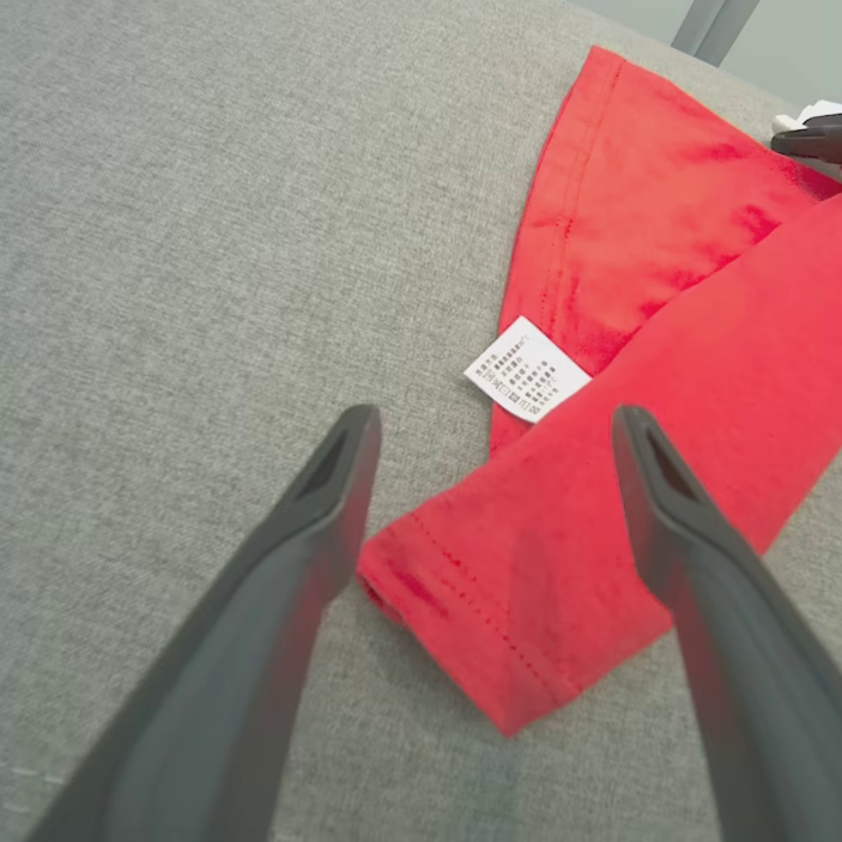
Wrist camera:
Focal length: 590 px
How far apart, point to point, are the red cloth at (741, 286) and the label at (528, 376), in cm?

8.5 centimeters.

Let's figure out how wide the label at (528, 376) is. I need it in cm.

2.5 centimeters.

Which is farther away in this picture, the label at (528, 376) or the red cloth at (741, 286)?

The red cloth.

